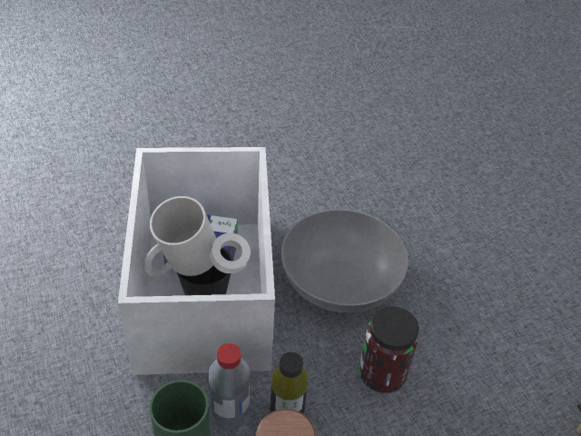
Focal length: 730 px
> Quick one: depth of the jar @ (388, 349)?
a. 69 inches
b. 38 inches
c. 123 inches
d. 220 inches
b. 38 inches
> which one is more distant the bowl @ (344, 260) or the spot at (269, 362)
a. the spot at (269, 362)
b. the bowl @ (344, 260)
b. the bowl @ (344, 260)
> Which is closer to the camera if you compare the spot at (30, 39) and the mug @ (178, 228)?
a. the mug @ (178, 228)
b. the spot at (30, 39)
a. the mug @ (178, 228)
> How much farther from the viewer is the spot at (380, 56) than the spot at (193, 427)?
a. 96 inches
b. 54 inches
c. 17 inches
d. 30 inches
d. 30 inches
